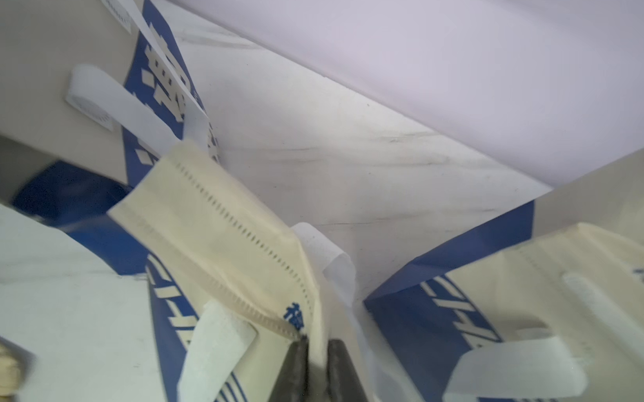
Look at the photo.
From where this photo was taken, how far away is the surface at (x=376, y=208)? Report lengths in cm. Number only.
41.4
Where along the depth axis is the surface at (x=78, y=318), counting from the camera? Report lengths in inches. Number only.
11.0
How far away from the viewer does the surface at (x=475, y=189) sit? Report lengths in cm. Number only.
46.8
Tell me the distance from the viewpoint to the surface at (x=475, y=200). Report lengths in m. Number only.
0.458
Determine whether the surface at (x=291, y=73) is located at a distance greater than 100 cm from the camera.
No
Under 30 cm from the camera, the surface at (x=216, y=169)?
Yes
